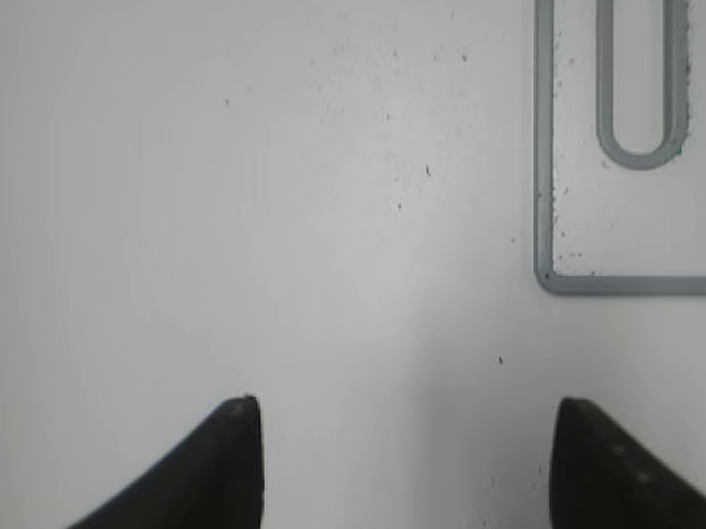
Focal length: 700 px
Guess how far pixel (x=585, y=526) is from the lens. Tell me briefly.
Around 10.0cm.
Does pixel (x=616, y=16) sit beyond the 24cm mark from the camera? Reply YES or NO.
YES
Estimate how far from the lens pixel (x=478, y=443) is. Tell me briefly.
It's roughly 33.6cm from the lens.
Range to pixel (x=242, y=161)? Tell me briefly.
It's 35.7cm away.
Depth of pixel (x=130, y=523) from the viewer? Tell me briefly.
It's about 8.1cm away.
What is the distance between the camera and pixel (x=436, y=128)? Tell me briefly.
Close to 34.1cm.
